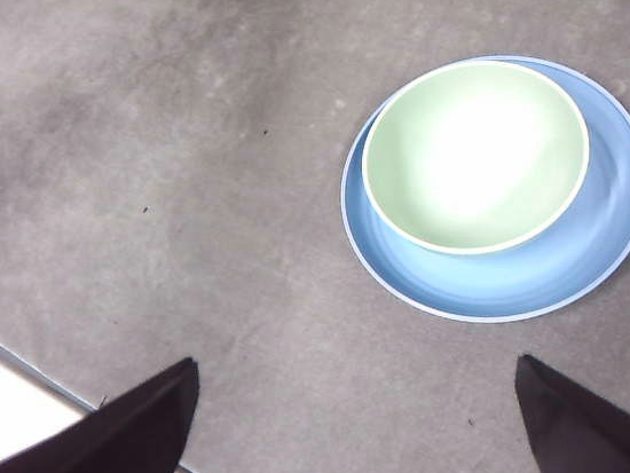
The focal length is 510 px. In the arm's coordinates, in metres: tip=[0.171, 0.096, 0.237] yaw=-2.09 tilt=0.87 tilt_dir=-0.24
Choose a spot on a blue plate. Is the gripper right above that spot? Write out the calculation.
Blue plate: pixel (522, 282)
Spot straight below the gripper: (466, 452)
Gap right in the picture: about 0.046 m
Gap up in the picture: about 0.101 m
Picture right, in the arm's axes = (cos(yaw), sin(yaw)) = (cos(-2.09), sin(-2.09)) = (-0.496, -0.868)
Picture up, in the arm's axes = (-sin(yaw), cos(yaw)) = (0.868, -0.496)
Move = gap right * picture right + gap up * picture up = 0.046 * (-0.496, -0.868) + 0.101 * (0.868, -0.496) = (0.065, -0.090) m
Target = tip + move = (0.171, 0.096) + (0.065, -0.090) = (0.236, 0.006) m
Distance to move = sqrt(0.065^2 + (-0.090)^2) = 0.111 m
Lined up (within 0.02 m)? 0.111 >= 0.02, so no
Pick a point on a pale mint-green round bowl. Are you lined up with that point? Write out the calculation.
Pale mint-green round bowl: pixel (474, 162)
Spot straight below the gripper: (466, 452)
Gap right in the picture: about 0.024 m
Gap up in the picture: about 0.196 m
Picture right, in the arm's axes = (cos(yaw), sin(yaw)) = (cos(-2.09), sin(-2.09)) = (-0.496, -0.868)
Picture up, in the arm's axes = (-sin(yaw), cos(yaw)) = (0.868, -0.496)
Move = gap right * picture right + gap up * picture up = 0.024 * (-0.496, -0.868) + 0.196 * (0.868, -0.496) = (0.158, -0.118) m
Target = tip + move = (0.171, 0.096) + (0.158, -0.118) = (0.329, -0.022) m
Distance to move = sqrt(0.158^2 + (-0.118)^2) = 0.197 m
Lined up (within 0.02 m)? 0.197 >= 0.02, so no
